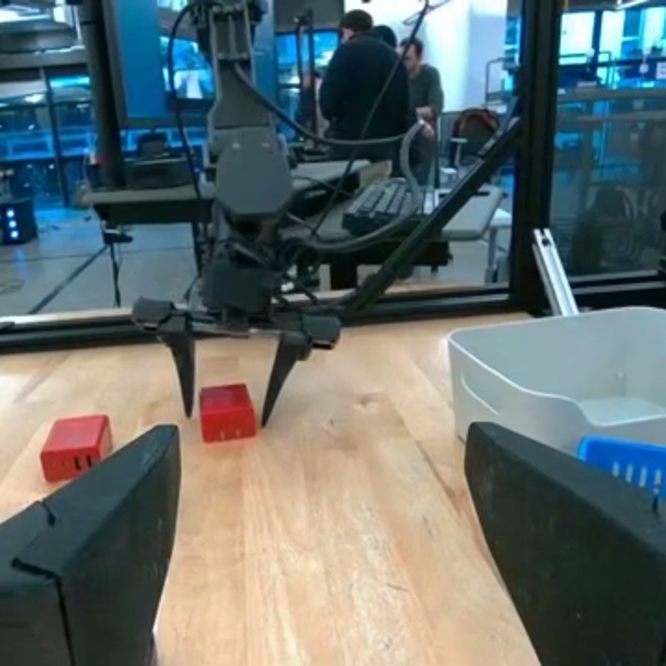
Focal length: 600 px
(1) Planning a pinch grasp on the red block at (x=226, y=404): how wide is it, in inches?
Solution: 1.8 in.
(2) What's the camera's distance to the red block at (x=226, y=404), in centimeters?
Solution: 51.7 cm.
